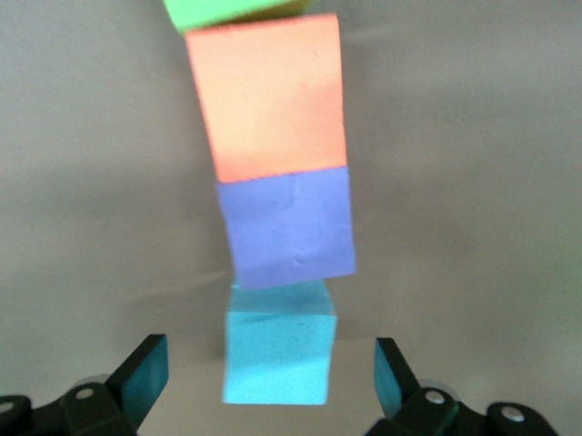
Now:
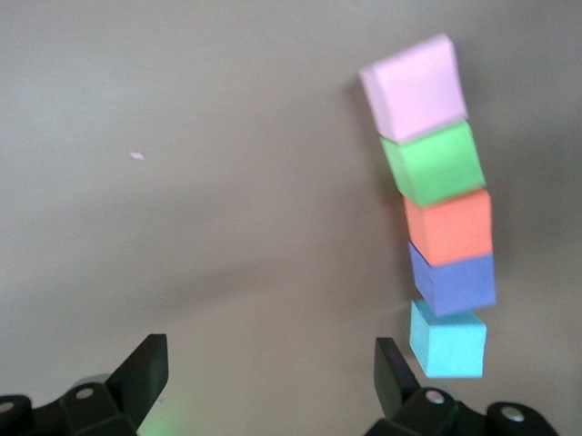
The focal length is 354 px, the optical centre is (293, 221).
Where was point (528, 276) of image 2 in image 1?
[428, 236]
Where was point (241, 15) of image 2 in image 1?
out of view
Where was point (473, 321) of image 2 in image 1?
[313, 302]
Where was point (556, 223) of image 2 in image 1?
[476, 145]
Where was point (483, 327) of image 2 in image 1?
[327, 315]
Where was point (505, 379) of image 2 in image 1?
hidden
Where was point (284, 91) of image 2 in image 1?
out of view
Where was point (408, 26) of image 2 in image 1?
out of view
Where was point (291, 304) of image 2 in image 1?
[5, 256]
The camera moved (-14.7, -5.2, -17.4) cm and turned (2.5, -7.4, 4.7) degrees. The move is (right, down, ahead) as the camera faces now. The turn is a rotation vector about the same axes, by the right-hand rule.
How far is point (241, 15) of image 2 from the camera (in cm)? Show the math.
Same point in image 1: out of view, so can't triangulate
Depth by eye: about 30.9 cm
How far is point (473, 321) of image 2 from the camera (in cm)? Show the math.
Same point in image 1: (313, 302)
Lens distortion: small
Corrected for the turn = (313, 302) rotated by (-2.5, 7.4, -4.7) degrees = (367, 316)
Shift in x = 367 - 473 = -106 px
Pixels from centre = 367 - 293 = 74 px
Depth = (focal length * move right - pixels from centre * move ahead) / shift = (354 * (-14.7) - 74 * (-17.4)) / (-106) = (-5203.8 - (-1287.6)) / (-106) = -3916.2 / (-106) = 36.9 cm
